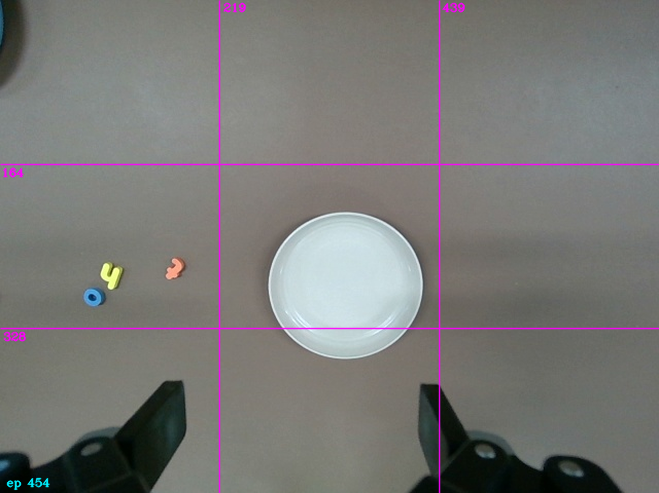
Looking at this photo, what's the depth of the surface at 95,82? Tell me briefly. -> 19.4 in.
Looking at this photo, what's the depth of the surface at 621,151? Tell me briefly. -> It's roughly 19.3 in from the lens.
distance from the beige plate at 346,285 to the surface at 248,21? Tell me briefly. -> Roughly 13.7 in.
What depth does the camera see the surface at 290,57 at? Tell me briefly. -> 18.9 in from the camera.
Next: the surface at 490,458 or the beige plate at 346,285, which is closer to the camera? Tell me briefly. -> I'd say the surface at 490,458.
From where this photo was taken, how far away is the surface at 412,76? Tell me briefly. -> Somewhere near 18.9 in.
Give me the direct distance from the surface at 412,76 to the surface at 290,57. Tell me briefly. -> Roughly 5.9 in.
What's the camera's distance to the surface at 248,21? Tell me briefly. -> Approximately 18.6 in.
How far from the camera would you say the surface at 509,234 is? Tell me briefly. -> 20.3 in from the camera.
